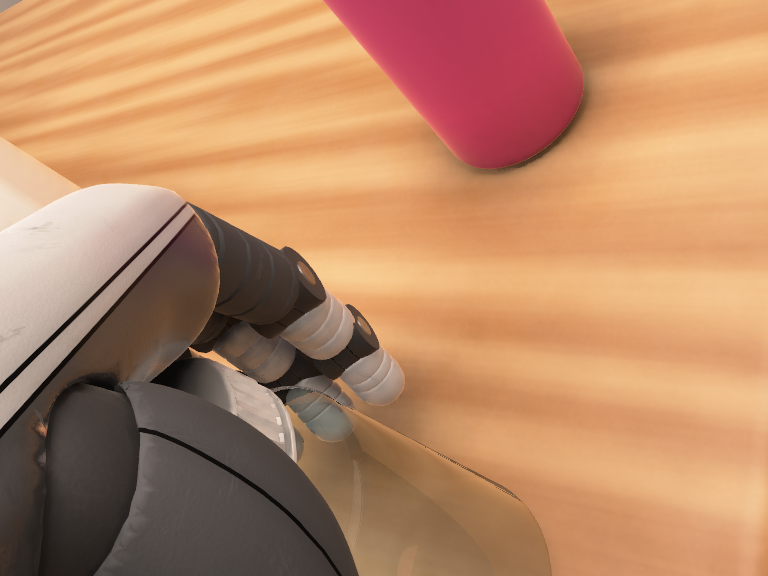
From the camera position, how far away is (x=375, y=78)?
0.417 m

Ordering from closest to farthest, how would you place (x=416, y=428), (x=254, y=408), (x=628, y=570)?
(x=254, y=408), (x=628, y=570), (x=416, y=428)

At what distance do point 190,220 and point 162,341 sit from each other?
0.037 m

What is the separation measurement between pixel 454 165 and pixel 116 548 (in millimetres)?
276

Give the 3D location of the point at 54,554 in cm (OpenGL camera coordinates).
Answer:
(-4.2, -3.4, -9.0)

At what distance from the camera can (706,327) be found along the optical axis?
23.5 cm

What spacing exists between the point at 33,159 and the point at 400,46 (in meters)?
0.271

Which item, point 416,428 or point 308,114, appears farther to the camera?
point 308,114

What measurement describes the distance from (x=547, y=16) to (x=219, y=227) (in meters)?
0.175

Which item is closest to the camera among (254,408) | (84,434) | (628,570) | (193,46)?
(84,434)

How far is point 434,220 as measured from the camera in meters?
0.333

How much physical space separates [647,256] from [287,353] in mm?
138

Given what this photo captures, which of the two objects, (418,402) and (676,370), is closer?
(676,370)

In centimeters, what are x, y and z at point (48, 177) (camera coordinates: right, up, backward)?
(-20.1, 6.6, -42.0)

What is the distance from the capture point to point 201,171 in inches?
19.20

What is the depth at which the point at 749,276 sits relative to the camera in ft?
0.770

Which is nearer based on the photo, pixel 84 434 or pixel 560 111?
pixel 84 434

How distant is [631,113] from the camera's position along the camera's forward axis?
11.60 inches

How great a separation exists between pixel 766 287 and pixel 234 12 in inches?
19.17

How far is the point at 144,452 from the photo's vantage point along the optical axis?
98 mm

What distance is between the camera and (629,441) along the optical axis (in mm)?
232

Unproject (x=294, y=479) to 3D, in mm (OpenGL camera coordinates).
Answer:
(-14, -31, -114)

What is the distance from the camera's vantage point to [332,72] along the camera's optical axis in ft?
1.470
